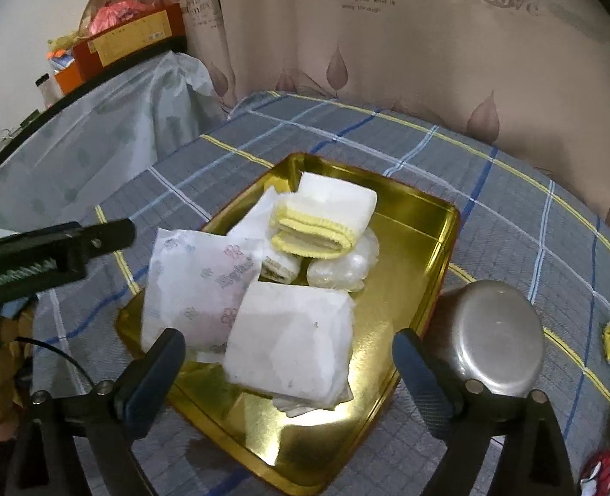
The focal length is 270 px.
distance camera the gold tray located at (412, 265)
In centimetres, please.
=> About 21.8 cm.
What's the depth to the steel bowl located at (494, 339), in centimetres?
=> About 13.2 cm.
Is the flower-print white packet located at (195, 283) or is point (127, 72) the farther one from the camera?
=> Point (127, 72).
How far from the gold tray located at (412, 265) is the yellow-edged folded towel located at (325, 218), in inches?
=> About 3.8 in.
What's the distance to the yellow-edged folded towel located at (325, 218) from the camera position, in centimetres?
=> About 17.5 cm.
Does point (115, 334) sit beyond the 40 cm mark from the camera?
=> Nope.
